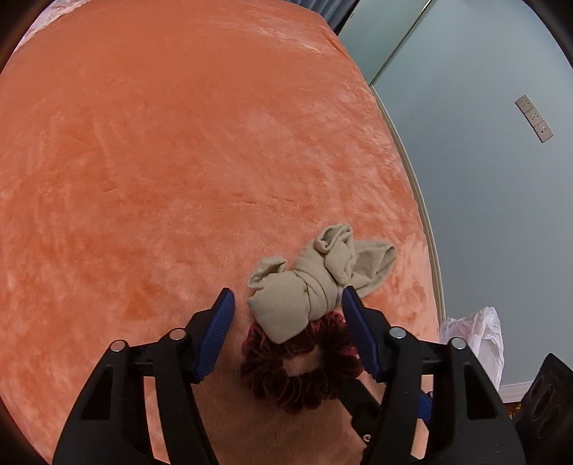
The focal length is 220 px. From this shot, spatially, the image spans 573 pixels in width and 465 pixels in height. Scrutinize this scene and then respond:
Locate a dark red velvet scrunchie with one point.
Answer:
(297, 376)

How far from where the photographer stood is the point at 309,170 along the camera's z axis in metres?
0.205

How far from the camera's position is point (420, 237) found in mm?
248

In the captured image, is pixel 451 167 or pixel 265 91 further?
pixel 451 167

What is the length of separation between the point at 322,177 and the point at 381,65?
191.5 cm

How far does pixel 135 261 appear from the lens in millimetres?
121

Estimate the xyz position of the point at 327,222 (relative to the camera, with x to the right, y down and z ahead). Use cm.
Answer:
(3.5, -0.8, 19.0)

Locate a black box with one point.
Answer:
(544,404)

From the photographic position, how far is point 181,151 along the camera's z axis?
16.2cm

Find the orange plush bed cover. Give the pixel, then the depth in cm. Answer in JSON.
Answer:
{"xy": [179, 161], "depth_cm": 15.9}

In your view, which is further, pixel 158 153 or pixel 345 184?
pixel 345 184

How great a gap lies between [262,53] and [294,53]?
0.255ft

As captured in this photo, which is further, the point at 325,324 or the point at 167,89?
the point at 167,89

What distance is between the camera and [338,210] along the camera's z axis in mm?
200

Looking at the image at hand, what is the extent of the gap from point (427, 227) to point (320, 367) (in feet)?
3.845

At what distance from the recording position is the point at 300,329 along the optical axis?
11.0cm

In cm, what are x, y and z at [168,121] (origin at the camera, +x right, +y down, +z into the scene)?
(-11.1, -10.4, 16.7)

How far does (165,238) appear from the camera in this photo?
135 mm

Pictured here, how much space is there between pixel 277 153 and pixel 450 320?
0.367m

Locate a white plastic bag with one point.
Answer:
(476,333)

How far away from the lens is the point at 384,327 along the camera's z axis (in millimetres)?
82

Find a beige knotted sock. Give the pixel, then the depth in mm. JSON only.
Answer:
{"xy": [304, 297], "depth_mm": 116}
